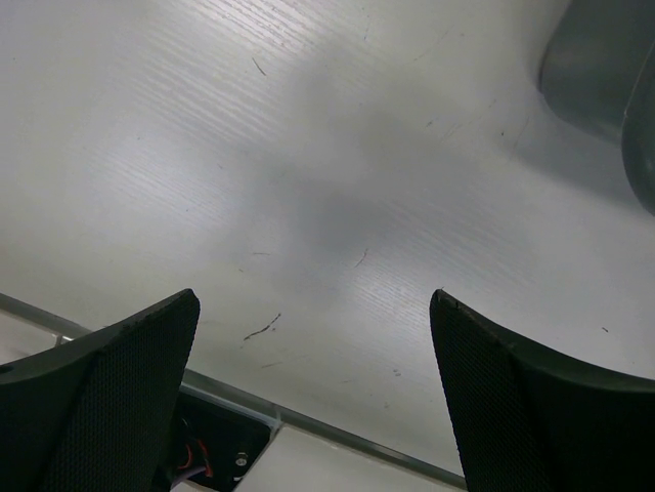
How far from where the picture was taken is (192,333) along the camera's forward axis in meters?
0.14

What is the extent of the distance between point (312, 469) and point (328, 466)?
0.02 meters

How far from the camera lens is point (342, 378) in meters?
0.35

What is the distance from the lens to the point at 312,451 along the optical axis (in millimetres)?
385

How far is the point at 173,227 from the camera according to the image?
0.29 metres

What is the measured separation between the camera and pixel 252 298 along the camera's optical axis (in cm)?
31.7

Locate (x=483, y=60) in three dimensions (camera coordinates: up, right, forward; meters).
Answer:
(0.118, 0.097, 0.248)

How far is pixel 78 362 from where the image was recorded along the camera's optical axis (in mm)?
81

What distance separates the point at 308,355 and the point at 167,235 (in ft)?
0.49

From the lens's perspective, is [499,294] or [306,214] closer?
[306,214]

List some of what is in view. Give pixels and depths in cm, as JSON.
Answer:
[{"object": "table", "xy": [306, 154], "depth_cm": 27.0}]

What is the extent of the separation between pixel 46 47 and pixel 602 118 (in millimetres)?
313

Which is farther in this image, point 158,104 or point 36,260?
point 36,260

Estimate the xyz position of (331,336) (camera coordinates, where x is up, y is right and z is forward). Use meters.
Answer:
(-0.072, 0.003, 0.334)

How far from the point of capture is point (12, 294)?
12.23 inches

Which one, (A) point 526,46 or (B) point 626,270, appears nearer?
(A) point 526,46

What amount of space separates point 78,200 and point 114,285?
0.07 meters

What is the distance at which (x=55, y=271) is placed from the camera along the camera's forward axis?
303 mm
